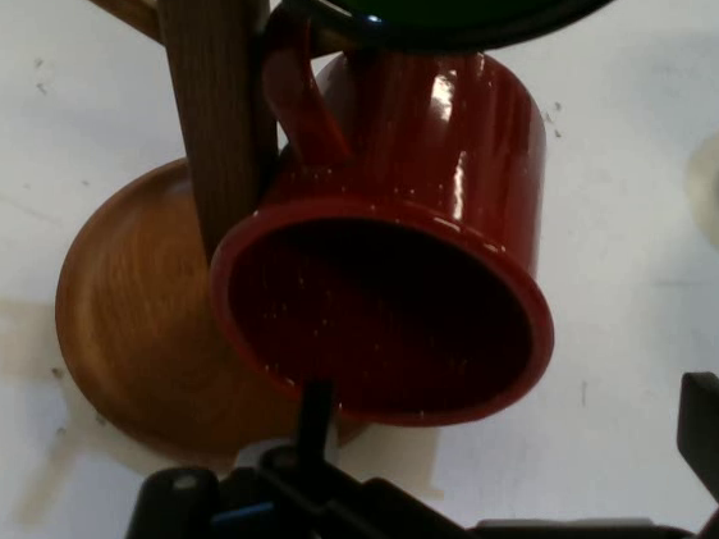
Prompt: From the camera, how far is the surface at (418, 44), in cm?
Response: It's 14.4 centimetres away.

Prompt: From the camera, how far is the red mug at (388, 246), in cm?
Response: It's 29.2 centimetres away.

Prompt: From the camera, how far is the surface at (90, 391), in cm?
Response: It's 27.6 centimetres away.

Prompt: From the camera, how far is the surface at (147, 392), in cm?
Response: It's 28.0 centimetres away.

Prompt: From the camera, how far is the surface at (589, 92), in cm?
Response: It's 41.1 centimetres away.

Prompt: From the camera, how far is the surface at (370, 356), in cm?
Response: It's 26.5 centimetres away.

